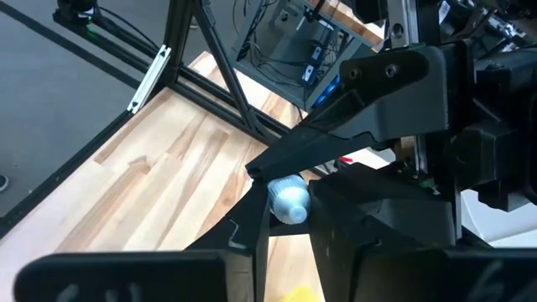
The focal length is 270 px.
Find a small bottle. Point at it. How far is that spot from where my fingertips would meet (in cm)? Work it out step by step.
Where the fingertips would meet: at (293, 195), depth ≈ 10.9 cm
Small bottle: at (289, 201), depth ≈ 9.8 cm
Forward = object depth - fingertip depth = 9.8 - 10.9 = -1.1 cm
Right of the fingertips ≈ -0.3 cm
Down from the fingertips ≈ 0.1 cm
Distance = √(forward² + right² + down²) = √((-1.1)² + (-0.3)² + 0.1²) = 1.1 cm
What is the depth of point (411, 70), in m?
0.097
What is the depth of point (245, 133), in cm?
65.3
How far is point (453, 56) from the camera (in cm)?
10.1
